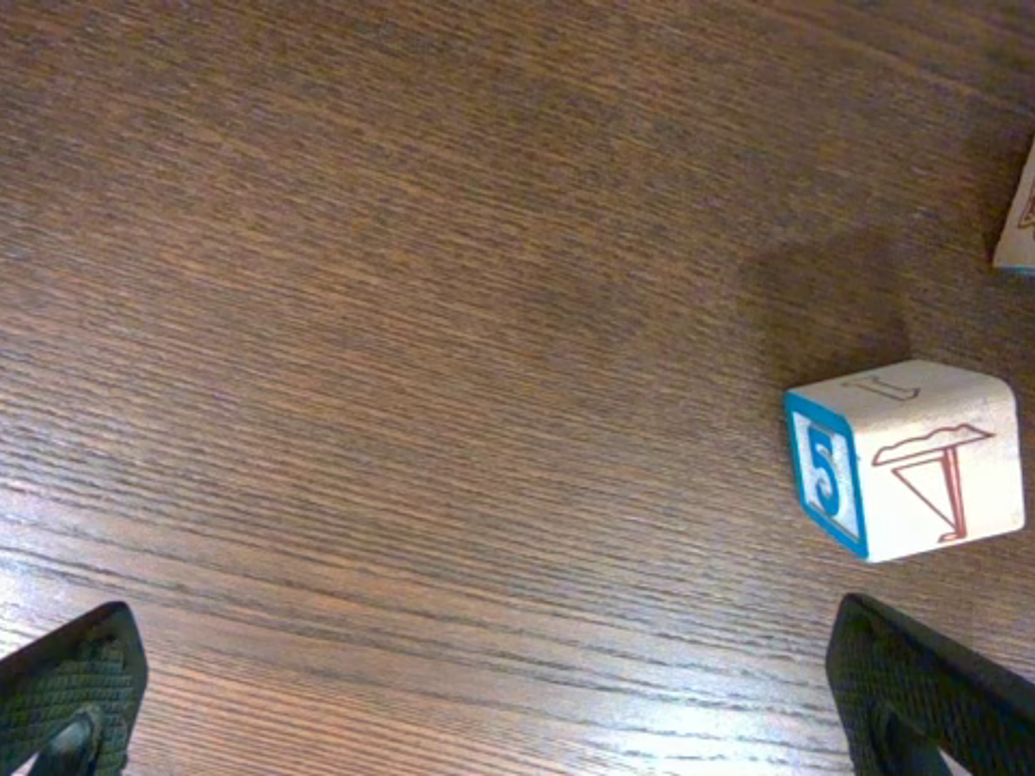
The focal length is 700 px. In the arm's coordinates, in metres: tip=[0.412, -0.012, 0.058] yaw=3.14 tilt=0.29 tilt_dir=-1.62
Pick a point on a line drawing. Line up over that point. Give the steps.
Line drawing: pixel (923, 451)
Spot straight below the gripper: (483, 487)
Error right in the image ~ 0.082 m
Error up in the image ~ 0.016 m
Image right, in the arm's axes = (cos(yaw), sin(yaw)) = (cos(3.14), sin(3.14)) = (-1.000, 0.002)
Image up, in the arm's axes = (-sin(yaw), cos(yaw)) = (-0.002, -1.000)
Move = error right * image right + error up * image up = 0.082 * (-1.000, 0.002) + 0.016 * (-0.002, -1.000) = (-0.082, -0.016) m
Target = tip + move = (0.412, -0.012) + (-0.082, -0.016) = (0.330, -0.028) m
Length of the move = sqrt((-0.082)**2 + (-0.016)**2) = 0.084 m
Lined up to begin with (within 0.02 m)? 0.084 >= 0.02, so no
